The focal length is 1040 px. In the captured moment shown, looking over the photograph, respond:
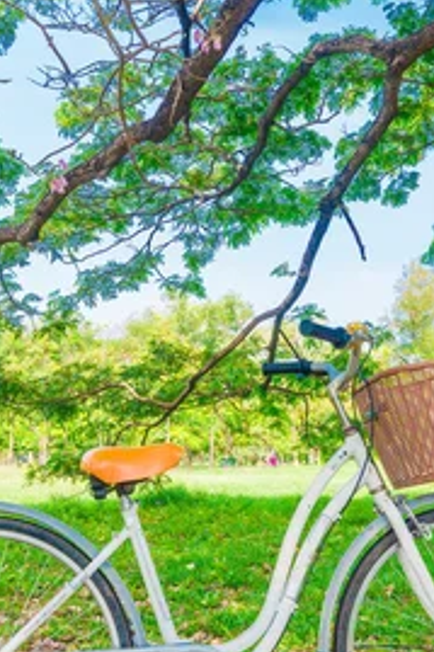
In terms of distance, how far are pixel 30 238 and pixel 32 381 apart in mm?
1505

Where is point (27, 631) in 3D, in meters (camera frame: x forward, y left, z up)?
(2.68, 0.47, -0.75)

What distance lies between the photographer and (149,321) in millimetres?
22574

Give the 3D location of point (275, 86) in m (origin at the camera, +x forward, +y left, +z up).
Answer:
(6.61, -0.38, 1.56)

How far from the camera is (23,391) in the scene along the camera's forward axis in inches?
267

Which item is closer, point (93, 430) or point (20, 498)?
point (93, 430)

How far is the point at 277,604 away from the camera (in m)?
2.89

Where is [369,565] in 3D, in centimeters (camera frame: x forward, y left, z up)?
(290, -41, -64)

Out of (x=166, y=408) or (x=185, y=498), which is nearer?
(x=166, y=408)

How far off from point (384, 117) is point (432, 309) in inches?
1191

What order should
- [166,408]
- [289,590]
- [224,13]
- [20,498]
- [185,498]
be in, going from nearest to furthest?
[289,590] → [224,13] → [166,408] → [185,498] → [20,498]

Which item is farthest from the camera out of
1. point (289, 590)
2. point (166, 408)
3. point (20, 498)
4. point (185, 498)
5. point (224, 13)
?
point (20, 498)

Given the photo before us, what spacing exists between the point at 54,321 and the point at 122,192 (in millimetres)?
1296

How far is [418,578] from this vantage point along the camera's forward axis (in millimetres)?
2913

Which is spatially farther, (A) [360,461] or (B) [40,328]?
(B) [40,328]

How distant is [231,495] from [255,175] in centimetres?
527

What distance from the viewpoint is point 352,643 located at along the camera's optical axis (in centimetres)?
291

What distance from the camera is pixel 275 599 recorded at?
9.52ft

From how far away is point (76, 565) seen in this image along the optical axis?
2.75 m

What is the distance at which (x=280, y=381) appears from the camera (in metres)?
6.66

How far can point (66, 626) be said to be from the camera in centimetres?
419

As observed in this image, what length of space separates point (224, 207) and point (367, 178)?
3.61 feet

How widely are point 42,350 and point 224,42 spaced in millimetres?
4686
